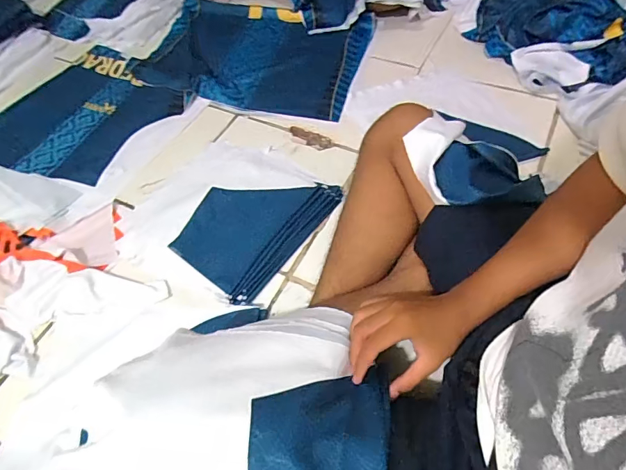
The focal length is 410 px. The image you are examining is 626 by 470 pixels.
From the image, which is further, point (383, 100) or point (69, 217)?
point (383, 100)

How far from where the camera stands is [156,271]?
2.282ft

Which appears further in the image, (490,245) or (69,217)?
(69,217)

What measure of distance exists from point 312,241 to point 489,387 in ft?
1.243

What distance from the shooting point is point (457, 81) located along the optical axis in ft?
3.060

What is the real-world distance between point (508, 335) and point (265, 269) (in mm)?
384

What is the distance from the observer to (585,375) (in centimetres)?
27.4

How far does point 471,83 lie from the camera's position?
36.53 inches

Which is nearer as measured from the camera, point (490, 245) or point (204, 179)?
point (490, 245)

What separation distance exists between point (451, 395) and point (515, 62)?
80.0 cm

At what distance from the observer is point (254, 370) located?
0.411 meters

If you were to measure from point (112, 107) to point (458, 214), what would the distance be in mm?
792

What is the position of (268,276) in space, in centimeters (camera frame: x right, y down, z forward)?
(-7.3, 6.8, 67.7)

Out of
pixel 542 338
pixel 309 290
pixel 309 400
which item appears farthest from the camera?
pixel 309 290

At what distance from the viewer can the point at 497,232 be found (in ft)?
1.707

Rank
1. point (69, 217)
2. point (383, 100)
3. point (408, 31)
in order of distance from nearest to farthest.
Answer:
point (69, 217) → point (383, 100) → point (408, 31)

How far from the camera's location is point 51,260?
0.707 m

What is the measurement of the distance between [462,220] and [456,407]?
23.2 cm

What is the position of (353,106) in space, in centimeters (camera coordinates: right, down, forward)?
(8.9, -28.0, 90.5)

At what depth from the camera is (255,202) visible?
2.471 ft

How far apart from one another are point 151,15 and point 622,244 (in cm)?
126.2

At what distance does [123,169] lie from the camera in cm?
84.1

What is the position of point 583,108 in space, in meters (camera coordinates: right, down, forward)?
(0.537, -0.251, 0.825)
